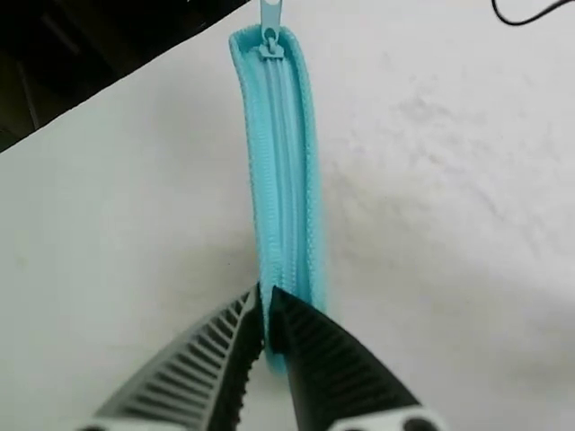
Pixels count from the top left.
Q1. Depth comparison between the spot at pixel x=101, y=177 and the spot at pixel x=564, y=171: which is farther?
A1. The spot at pixel x=101, y=177

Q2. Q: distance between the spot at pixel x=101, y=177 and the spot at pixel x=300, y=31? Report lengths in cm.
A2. 24.7 centimetres

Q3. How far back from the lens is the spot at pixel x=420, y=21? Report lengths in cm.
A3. 38.0 centimetres

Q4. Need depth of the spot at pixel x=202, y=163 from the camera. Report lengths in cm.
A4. 38.4 centimetres

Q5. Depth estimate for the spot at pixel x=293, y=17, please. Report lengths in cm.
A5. 41.7 centimetres

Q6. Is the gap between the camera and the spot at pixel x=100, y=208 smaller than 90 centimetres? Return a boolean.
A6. True

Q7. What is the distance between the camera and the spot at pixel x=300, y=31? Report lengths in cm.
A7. 40.9 centimetres

